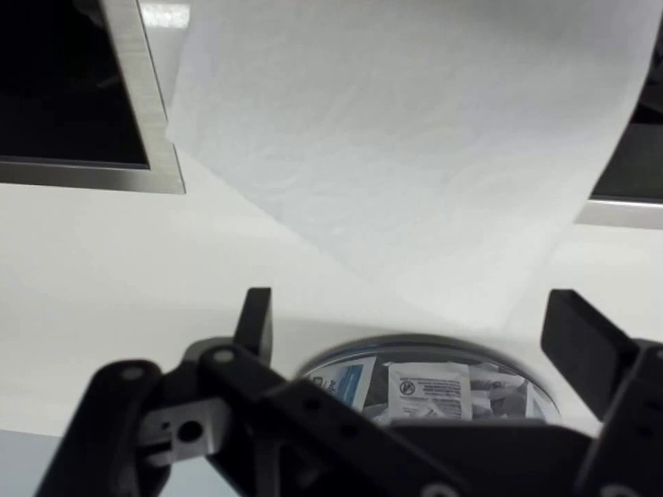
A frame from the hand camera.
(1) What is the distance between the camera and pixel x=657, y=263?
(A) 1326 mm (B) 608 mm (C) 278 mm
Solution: C
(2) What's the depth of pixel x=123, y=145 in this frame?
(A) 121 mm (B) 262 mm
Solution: B
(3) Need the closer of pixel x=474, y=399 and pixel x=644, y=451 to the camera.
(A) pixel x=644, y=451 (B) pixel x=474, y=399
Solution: A
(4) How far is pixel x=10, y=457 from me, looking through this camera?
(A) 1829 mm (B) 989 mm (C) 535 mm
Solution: C
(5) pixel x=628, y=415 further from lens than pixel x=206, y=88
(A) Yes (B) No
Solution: B
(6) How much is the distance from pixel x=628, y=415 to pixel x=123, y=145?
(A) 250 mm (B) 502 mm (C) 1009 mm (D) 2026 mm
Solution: A
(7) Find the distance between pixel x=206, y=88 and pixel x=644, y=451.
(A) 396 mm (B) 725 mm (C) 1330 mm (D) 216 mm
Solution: D
